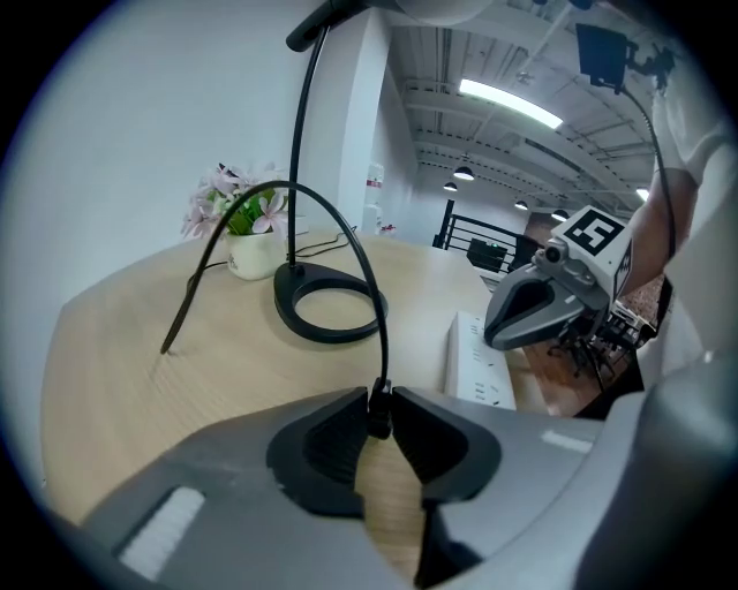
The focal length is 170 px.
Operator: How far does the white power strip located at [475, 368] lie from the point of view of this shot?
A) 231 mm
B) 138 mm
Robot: B
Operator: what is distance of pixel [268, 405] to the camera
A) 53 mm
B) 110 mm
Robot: B
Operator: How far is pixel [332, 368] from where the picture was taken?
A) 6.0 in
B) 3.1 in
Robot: A
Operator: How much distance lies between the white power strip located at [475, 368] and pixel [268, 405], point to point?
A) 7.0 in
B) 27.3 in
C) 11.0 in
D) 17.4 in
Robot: A
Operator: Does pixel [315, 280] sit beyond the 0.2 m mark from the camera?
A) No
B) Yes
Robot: B
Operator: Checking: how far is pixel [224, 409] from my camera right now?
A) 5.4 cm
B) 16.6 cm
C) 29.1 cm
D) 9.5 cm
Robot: D
